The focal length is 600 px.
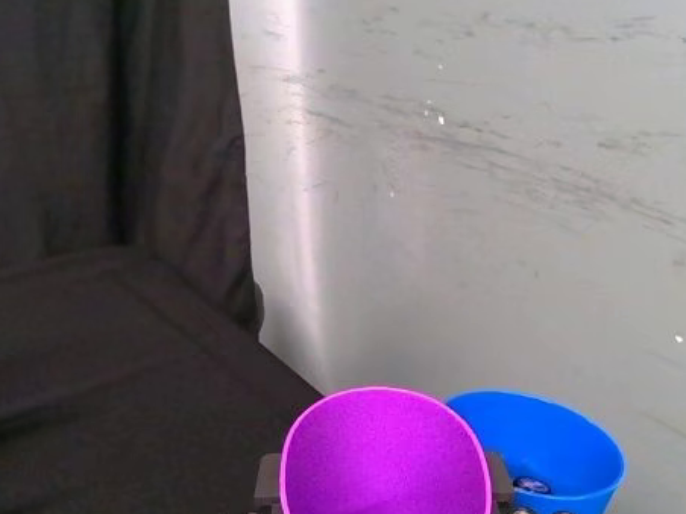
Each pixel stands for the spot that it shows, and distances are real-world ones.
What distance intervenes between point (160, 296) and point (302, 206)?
0.39 metres

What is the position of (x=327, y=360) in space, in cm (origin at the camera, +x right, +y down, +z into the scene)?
(-2.9, 19.1, 109.6)

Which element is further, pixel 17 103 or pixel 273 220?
pixel 273 220

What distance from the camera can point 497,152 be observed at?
0.65m

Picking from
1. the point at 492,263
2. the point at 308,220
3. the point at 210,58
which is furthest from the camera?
the point at 308,220

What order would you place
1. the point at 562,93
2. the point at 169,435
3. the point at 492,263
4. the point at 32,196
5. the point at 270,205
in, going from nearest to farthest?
the point at 169,435 < the point at 562,93 < the point at 492,263 < the point at 32,196 < the point at 270,205

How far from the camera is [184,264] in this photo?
890 millimetres

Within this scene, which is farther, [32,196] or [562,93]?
[32,196]

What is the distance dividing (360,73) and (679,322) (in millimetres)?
503

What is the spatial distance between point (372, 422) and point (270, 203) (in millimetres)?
982

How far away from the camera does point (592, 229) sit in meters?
0.57

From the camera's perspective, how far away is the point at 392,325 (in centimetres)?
89.1

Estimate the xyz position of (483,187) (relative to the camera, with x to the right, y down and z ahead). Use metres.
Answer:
(0.158, -0.078, 0.678)

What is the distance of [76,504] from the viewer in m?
0.40

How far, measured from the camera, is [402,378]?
2.964 ft

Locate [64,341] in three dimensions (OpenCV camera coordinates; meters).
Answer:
(-0.282, 0.086, 0.597)

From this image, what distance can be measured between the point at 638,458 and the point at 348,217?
0.51 metres

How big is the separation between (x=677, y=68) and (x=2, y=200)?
2.423 ft

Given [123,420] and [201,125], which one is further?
[201,125]

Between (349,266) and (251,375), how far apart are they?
0.42 metres

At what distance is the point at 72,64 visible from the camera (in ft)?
2.40

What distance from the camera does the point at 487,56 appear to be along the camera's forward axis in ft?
2.08

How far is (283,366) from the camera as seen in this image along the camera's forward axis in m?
0.56
